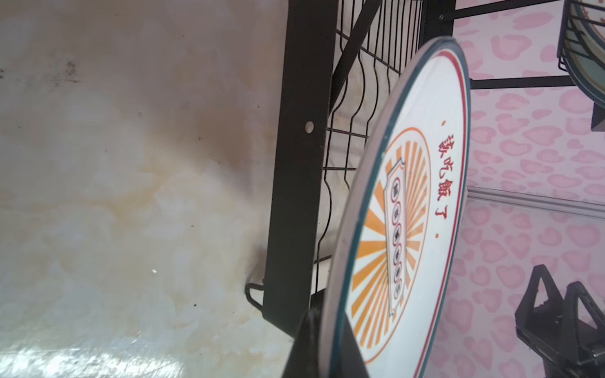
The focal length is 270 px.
How much farther from the camera is pixel x=592, y=283 than the plate at x=408, y=221? 52.1 centimetres.
What distance separates pixel x=303, y=41 from the camera? 20.0 centimetres.
From where this photo was taken, how far away is pixel x=530, y=123? 59.5 centimetres.
